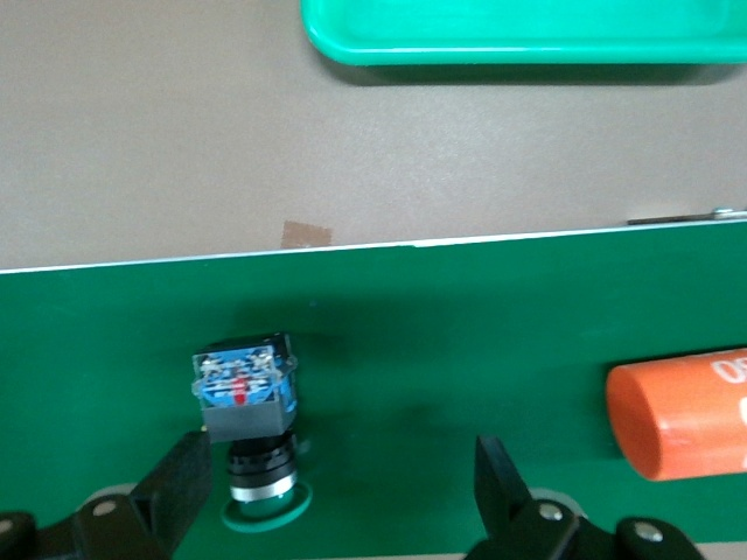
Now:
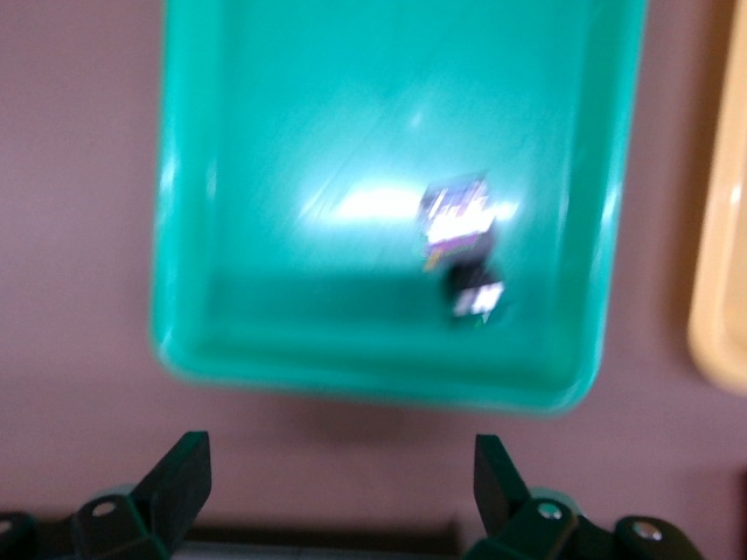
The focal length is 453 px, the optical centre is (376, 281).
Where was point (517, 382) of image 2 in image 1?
[704, 40]
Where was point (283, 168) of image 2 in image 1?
out of view
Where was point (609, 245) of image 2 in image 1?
out of view
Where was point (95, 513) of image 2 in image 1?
on the gripper
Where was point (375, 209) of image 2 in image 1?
out of view
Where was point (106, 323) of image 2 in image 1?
[242, 38]
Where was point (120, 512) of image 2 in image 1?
on the gripper
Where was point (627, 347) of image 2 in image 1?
out of view
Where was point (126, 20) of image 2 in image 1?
out of view
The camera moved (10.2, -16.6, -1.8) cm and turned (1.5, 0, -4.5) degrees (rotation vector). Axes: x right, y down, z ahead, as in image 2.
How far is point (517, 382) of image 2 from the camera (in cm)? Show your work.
Same point in image 1: (704, 40)
Lens distortion: small
Corrected for the turn = (704, 40) rotated by (-1.5, 0, 4.5) degrees = (717, 81)
Parallax in y = 81 - 382 = -301 px
Pixels from centre = 81 - 281 = -200 px
Depth = (focal length * move down - pixels from centre * move ahead) / parallax = (453 * (-16.6) - (-200) * (-1.8)) / (-301) = (-7519.8 - 360) / (-301) = -7879.8 / (-301) = 26.2 cm
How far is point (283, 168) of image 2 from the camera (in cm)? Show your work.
Same point in image 1: out of view, so can't triangulate
Depth by eye: about 26.8 cm
